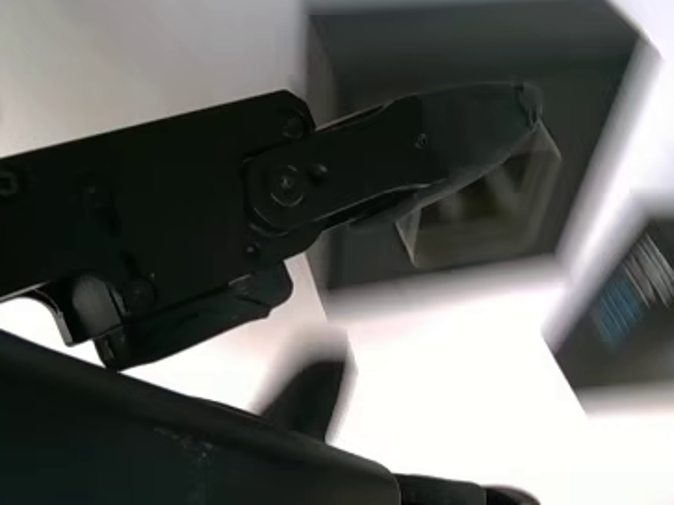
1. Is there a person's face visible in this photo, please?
No, there is no person's face visible in the photo.
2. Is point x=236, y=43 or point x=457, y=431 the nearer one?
point x=236, y=43
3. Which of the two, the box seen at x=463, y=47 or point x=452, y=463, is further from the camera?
point x=452, y=463
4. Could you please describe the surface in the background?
It is a plain, pale surface that looks bright white in places.
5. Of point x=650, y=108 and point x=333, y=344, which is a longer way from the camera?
point x=333, y=344
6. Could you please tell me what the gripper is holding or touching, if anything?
Possibly a clear, angular item at its fingertip
